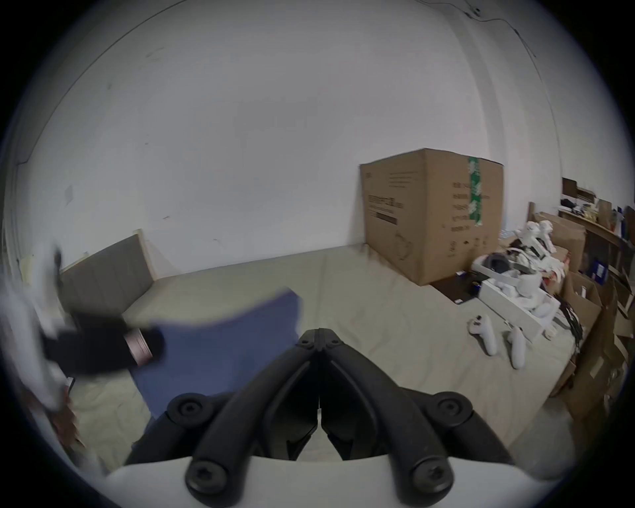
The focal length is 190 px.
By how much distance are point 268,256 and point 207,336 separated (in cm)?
68.4

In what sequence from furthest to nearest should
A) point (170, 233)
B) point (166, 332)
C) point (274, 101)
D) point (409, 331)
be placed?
1. point (170, 233)
2. point (274, 101)
3. point (166, 332)
4. point (409, 331)

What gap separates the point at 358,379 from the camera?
63 millimetres

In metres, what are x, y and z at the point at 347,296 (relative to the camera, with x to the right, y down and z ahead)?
(0.107, 0.148, 0.647)

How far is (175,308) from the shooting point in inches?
25.88

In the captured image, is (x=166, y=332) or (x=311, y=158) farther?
(x=311, y=158)

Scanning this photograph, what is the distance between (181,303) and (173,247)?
530 mm

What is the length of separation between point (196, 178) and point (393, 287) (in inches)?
46.41

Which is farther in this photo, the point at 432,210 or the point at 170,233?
the point at 170,233

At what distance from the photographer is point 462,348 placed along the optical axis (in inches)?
13.25

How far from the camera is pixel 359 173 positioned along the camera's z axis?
1.049 metres

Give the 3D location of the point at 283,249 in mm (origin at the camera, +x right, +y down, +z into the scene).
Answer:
(-204, -31, 1132)

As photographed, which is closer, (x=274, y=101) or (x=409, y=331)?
(x=409, y=331)

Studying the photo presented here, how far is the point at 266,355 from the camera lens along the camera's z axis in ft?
1.401

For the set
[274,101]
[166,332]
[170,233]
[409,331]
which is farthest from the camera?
[170,233]

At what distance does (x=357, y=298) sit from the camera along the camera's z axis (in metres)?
0.627

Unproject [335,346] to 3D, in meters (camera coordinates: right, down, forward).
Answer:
(0.009, 0.046, 0.087)

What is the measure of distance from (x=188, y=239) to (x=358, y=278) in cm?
104.8

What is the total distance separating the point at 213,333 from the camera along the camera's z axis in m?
0.510

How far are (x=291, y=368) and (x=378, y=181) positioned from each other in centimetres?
94.2

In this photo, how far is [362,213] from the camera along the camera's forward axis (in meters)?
1.138

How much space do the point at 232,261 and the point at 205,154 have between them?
679mm

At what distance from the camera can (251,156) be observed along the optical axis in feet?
3.034
